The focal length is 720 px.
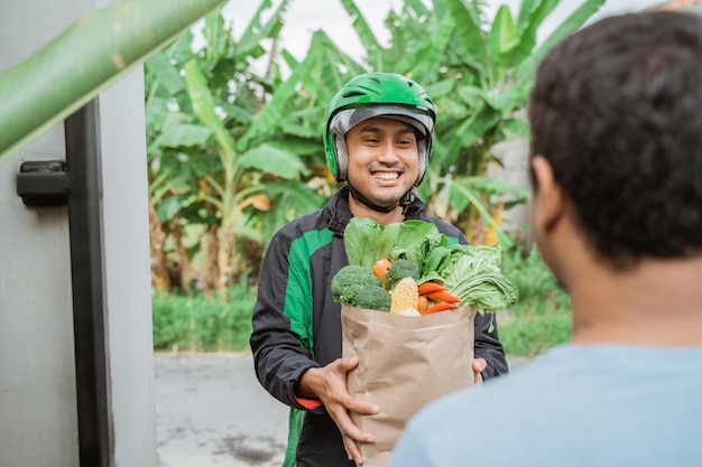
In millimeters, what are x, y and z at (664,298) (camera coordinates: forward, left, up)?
(735, -321, -67)

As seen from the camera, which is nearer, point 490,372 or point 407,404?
point 407,404

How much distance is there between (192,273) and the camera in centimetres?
854

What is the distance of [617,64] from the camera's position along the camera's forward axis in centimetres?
71

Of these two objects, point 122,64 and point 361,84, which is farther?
point 361,84

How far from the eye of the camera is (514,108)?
7492mm

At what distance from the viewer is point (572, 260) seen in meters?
0.79

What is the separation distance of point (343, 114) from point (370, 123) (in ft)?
0.27

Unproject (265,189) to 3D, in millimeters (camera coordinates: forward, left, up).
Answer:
(7746, 927, 472)

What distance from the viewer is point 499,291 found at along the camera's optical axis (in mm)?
1664

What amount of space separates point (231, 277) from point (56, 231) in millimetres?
6348

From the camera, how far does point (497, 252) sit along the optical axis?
1781mm

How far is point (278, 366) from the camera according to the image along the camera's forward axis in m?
1.83

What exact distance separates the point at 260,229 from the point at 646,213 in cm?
766

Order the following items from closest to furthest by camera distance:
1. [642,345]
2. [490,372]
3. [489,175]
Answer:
[642,345], [490,372], [489,175]

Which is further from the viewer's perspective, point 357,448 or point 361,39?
point 361,39

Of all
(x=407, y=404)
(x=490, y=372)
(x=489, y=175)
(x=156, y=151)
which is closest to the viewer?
(x=407, y=404)

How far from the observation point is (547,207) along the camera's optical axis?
0.79m

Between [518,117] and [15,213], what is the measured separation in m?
7.44

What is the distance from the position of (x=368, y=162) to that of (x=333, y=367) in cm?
70

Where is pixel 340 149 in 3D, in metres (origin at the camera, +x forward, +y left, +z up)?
(2.17, 0.03, 0.25)

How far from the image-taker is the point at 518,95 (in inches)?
274

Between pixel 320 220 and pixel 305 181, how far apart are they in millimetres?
6173
